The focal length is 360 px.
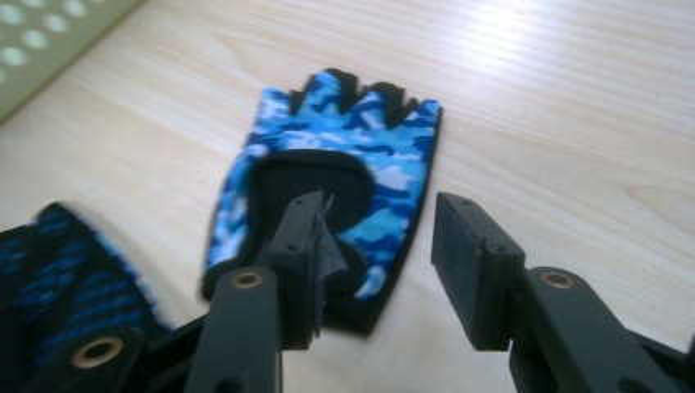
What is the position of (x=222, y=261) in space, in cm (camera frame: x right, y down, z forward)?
(-4.6, 2.4, 13.3)

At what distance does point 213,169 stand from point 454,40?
0.494 ft

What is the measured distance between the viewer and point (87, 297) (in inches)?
5.60

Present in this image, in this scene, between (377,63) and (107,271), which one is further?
(377,63)

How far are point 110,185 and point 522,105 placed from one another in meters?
0.210

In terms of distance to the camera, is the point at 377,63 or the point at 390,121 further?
the point at 377,63

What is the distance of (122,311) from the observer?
138mm

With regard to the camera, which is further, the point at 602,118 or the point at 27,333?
the point at 602,118

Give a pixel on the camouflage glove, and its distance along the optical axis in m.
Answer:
(369, 154), 0.156 m

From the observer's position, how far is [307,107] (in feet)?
0.568

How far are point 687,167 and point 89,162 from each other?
28.5 cm

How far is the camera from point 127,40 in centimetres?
23.0

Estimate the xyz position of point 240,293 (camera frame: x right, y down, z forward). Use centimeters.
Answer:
(-1.9, 1.8, 6.4)

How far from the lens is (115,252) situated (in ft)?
0.509

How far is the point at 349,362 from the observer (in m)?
0.131

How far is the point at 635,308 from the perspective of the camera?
130 millimetres

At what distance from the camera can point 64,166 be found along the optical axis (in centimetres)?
18.6

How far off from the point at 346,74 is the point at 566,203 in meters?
0.119
